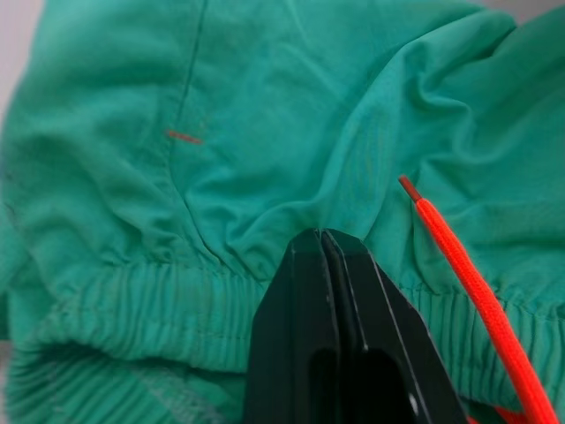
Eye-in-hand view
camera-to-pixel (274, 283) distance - 7.3cm.
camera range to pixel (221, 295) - 8.6cm.
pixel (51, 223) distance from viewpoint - 8.1cm.
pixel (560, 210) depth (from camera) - 9.6cm.
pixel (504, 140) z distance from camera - 10.7cm.
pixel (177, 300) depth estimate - 8.3cm.
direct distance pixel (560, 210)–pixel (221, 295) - 9.6cm.
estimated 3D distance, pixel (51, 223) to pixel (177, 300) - 3.5cm.
